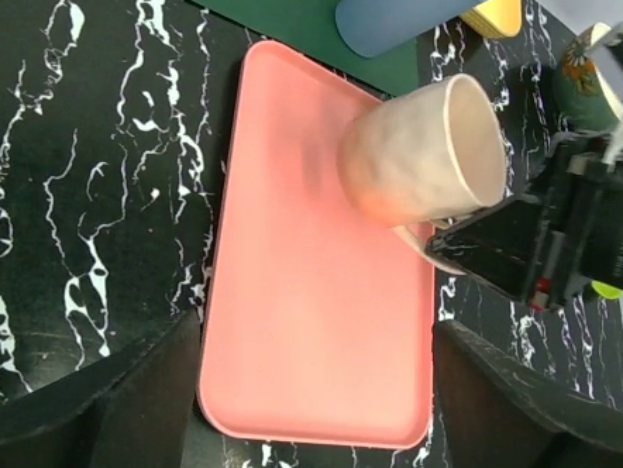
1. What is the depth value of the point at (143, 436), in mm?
about 100mm
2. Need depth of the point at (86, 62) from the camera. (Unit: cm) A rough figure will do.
about 36cm
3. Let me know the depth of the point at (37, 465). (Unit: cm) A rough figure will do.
about 6cm
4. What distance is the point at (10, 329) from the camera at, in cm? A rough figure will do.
about 30cm
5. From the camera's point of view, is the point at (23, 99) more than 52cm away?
nope
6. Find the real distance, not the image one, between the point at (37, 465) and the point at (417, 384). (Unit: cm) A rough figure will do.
about 44cm
